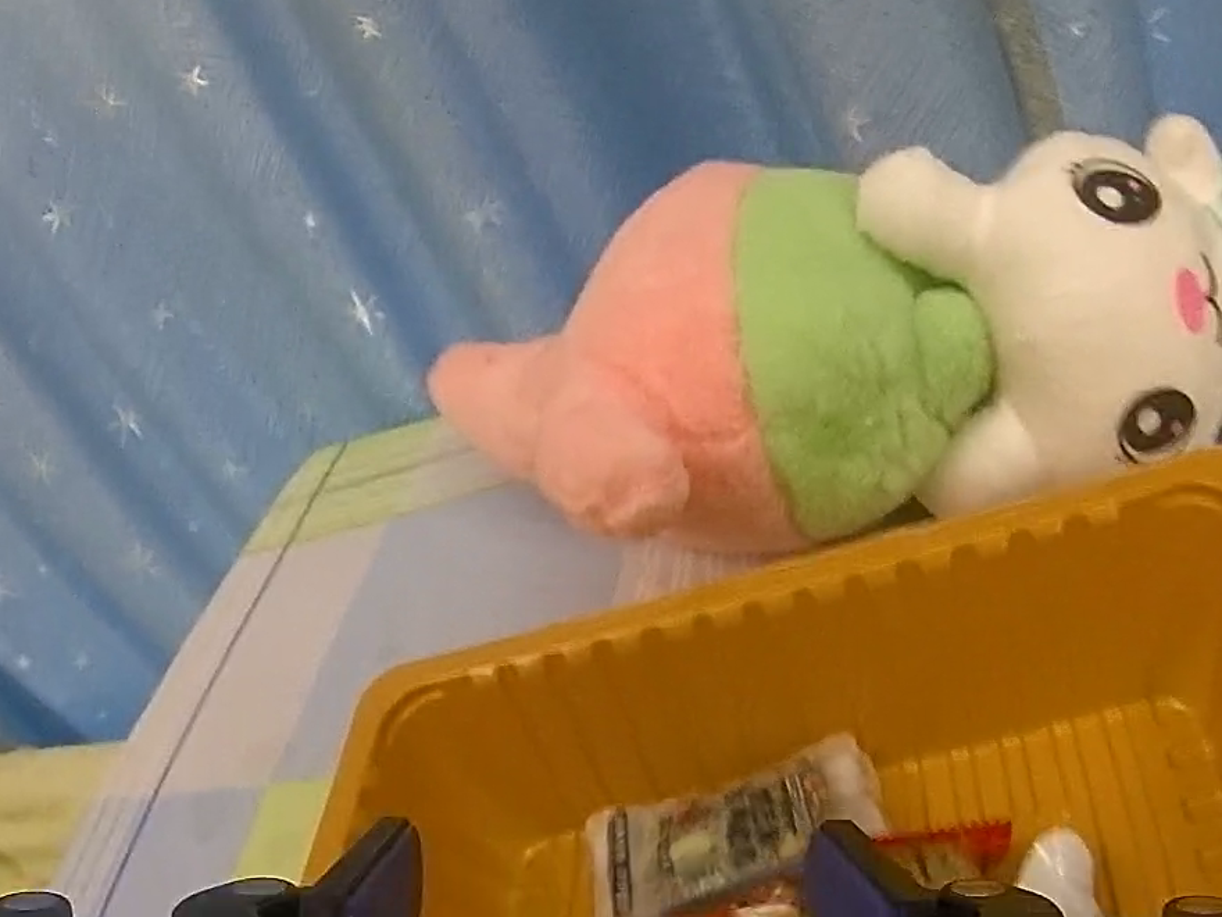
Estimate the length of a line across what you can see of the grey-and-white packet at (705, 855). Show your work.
Physical size ≈ 8.4 cm
Edge pixels: (593, 891), (878, 800)
Apparent size = √((878 - 593)² + (891 - 800)²) = 299 px
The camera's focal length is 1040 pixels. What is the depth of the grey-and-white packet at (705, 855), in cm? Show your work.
Depth = focal length · physical size / apparent size = 1040 · 8.4 / 299 = 29.2 cm
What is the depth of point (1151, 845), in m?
0.242
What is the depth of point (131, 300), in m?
0.647
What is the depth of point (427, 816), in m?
0.311
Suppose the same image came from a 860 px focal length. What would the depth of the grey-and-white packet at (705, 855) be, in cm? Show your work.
Depth = focal length · physical size / apparent size = 860 · 8.4 / 299 = 24.2 cm
